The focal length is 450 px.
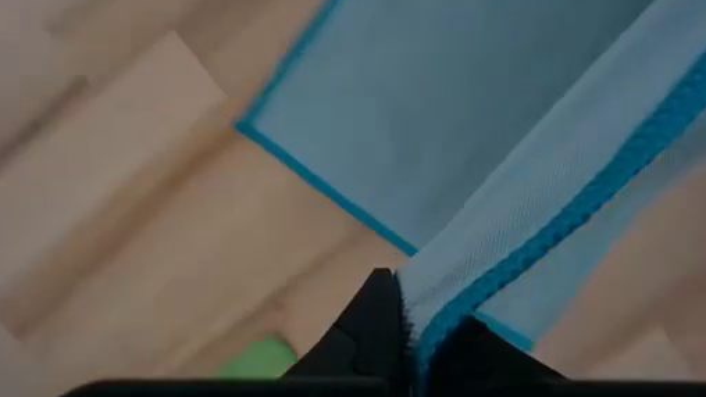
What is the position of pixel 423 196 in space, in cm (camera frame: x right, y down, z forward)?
(3.5, -0.1, 22.8)

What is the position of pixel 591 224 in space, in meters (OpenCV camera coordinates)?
(0.121, 0.013, 0.226)

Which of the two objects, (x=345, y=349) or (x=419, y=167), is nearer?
(x=345, y=349)

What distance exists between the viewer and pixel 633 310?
0.759 ft

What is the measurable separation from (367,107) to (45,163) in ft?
0.56

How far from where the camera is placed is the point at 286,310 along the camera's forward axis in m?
0.24

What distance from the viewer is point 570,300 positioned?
0.23 meters

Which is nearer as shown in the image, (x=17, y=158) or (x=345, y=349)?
(x=345, y=349)

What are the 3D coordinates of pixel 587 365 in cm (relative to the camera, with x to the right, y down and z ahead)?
(12.7, 9.1, 23.7)

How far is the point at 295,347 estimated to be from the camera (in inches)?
9.54

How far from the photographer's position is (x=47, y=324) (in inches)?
9.79

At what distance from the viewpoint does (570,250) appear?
228 mm

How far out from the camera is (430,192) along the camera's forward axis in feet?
0.75

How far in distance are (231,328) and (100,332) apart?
7.5 centimetres

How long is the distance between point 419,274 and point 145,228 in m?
0.19

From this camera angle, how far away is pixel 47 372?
0.832 ft

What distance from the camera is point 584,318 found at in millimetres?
233

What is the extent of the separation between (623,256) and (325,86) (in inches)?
6.84

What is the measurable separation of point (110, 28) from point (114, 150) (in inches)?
2.34

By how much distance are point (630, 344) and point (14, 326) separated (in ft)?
1.12

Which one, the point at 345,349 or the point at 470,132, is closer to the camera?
the point at 345,349
